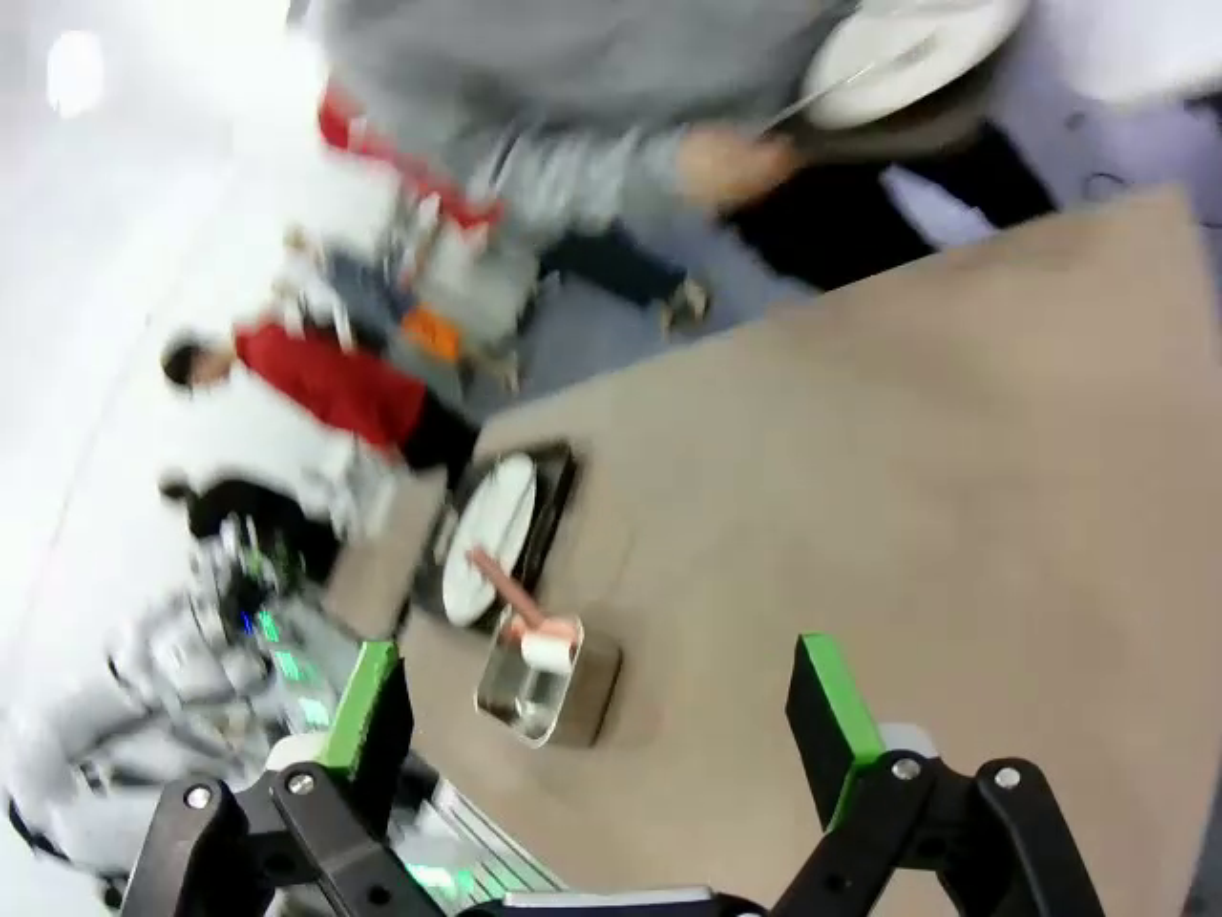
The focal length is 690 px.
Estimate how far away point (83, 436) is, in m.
3.744
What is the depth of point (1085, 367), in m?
0.371
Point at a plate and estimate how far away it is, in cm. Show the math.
Location: (499, 514)
Edge pixels: (452, 623), (524, 455)
Size in the image = sqrt((524 - 452)**2 + (623 - 455)**2) = 183 px
Real size ~ 26.7 cm
Depth = focal length * real size / size in the image = 690 * 26.7 / 183 = 100.7 cm
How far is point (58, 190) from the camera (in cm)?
350.5
